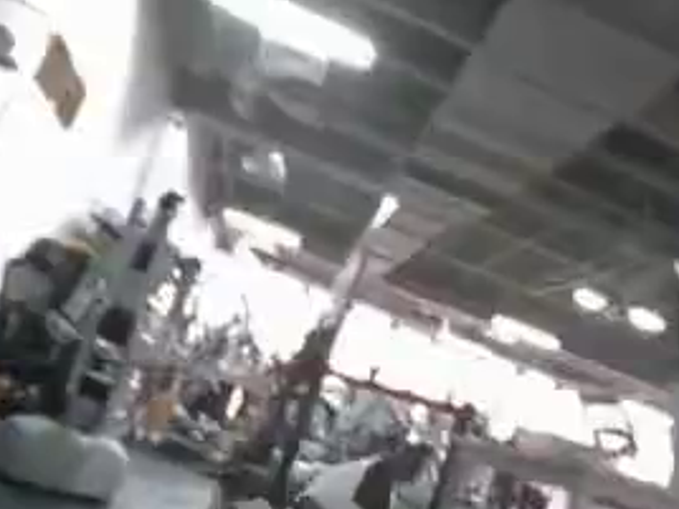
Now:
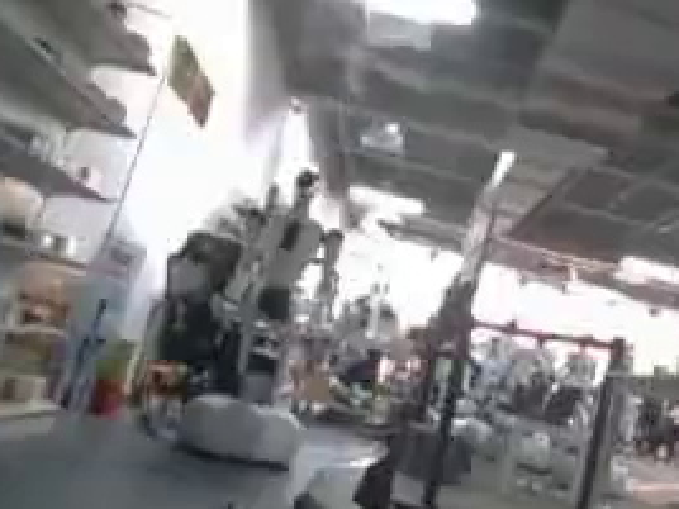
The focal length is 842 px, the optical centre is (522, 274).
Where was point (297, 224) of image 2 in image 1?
[153, 245]
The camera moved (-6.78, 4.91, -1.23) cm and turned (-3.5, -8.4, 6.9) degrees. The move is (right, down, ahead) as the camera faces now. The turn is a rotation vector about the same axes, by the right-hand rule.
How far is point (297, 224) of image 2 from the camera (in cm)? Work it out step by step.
Match in image 1: (153, 245)
Lens distortion: small
Corrected for the turn = (153, 245) rotated by (3.5, 8.4, -6.9) degrees = (288, 231)
Shift in x = 288 - 297 = -9 px, too small to triangulate
Depth by eye ≈ 480.0 cm
